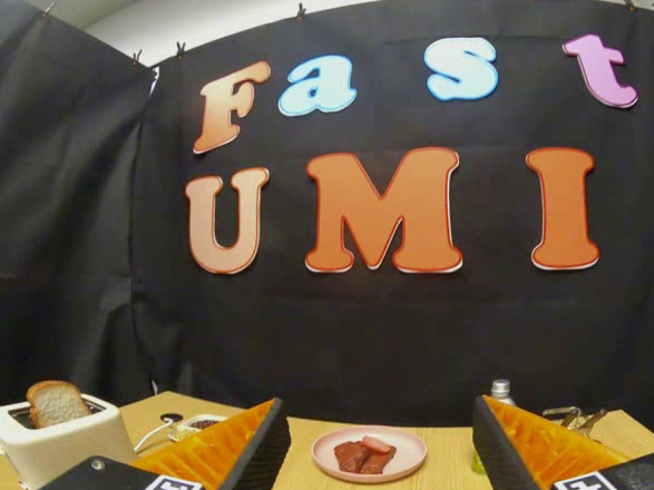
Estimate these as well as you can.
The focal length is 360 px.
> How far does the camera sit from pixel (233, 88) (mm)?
It's roughly 1093 millimeters from the lens.
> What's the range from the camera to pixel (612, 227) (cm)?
That's 59.4 centimeters.
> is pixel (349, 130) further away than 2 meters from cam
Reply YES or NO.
NO
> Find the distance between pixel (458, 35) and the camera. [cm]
78.2 centimeters.
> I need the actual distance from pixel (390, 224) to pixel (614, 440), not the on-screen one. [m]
Around 0.692 meters.
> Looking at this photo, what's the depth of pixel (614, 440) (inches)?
It's roughly 15.3 inches from the lens.
